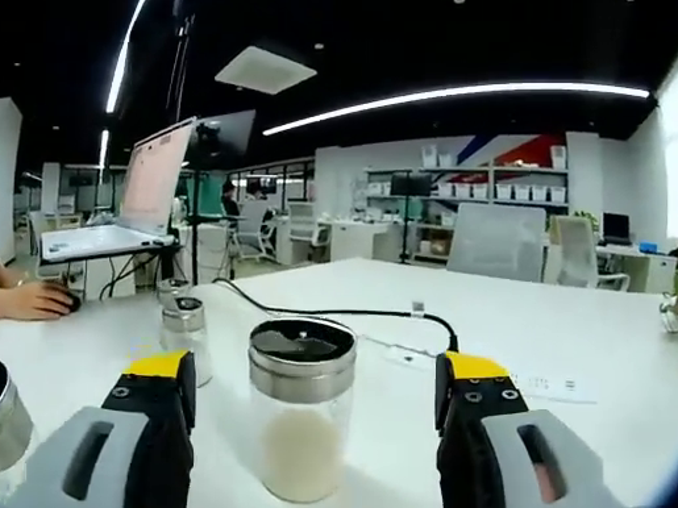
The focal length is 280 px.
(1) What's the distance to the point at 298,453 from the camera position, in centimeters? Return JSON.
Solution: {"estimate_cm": 12.4}
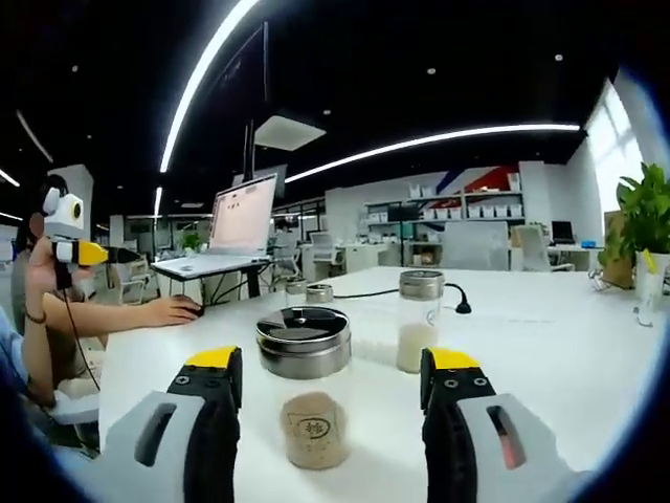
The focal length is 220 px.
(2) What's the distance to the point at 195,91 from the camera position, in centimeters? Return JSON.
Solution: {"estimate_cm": 151.6}
